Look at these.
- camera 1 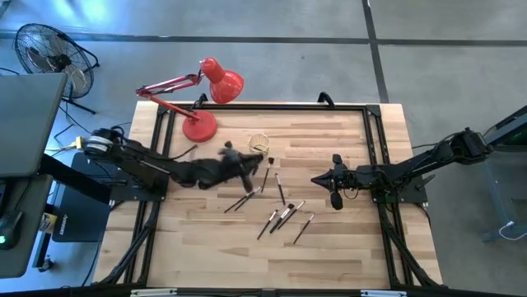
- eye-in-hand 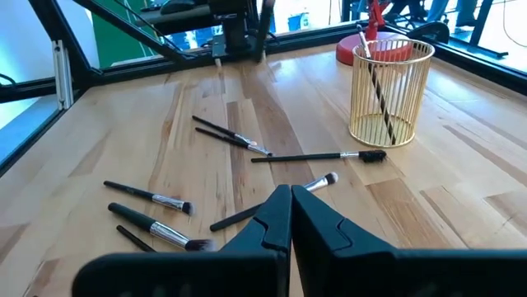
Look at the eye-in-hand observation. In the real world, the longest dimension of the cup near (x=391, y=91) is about 12.7 cm.
